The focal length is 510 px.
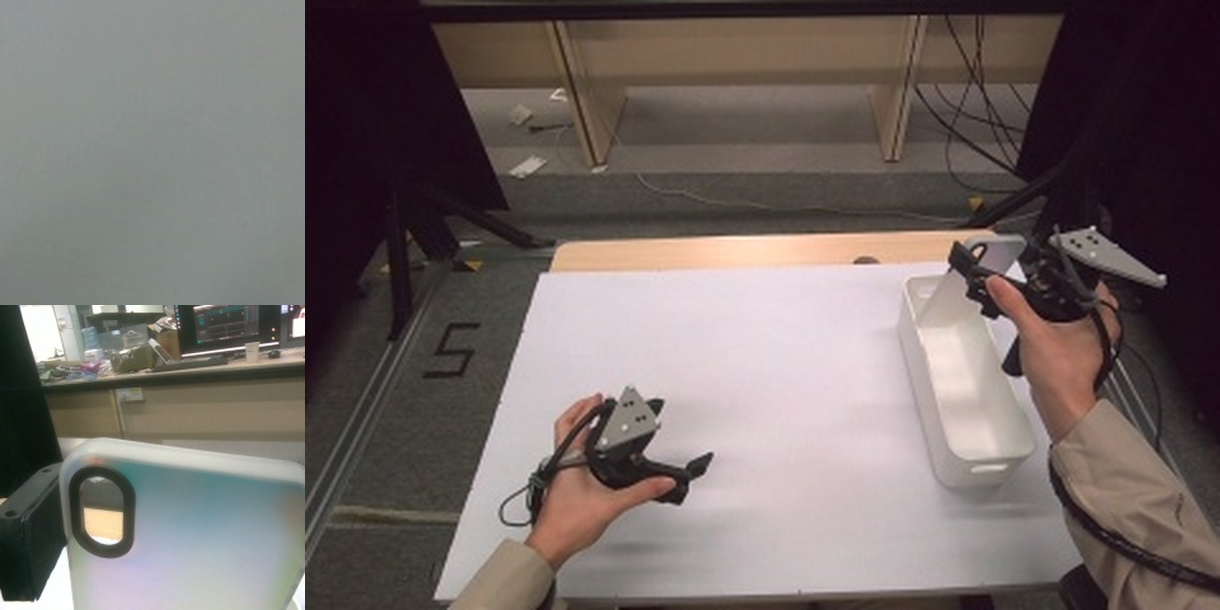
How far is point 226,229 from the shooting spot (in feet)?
0.649

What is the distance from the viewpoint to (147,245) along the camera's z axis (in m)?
0.195

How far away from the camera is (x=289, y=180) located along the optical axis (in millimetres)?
212

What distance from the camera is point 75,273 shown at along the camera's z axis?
0.616 ft

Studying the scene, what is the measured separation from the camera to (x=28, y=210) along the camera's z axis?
0.208 meters

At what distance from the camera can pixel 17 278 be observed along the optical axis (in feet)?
0.614

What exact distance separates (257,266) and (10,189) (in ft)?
0.353

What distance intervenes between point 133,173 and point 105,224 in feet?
0.094

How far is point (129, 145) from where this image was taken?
0.231m

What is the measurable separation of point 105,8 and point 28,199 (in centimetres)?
14.4

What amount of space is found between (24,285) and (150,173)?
0.070 m

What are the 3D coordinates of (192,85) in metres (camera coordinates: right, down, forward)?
(0.020, -0.034, 0.257)

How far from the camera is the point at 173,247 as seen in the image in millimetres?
193

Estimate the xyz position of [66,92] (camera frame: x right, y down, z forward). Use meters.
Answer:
(-0.043, -0.030, 0.258)

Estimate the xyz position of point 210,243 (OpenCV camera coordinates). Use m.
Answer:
(0.023, 0.035, 0.194)

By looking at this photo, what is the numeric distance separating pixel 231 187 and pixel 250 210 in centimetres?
1.4

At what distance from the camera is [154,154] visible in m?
0.226
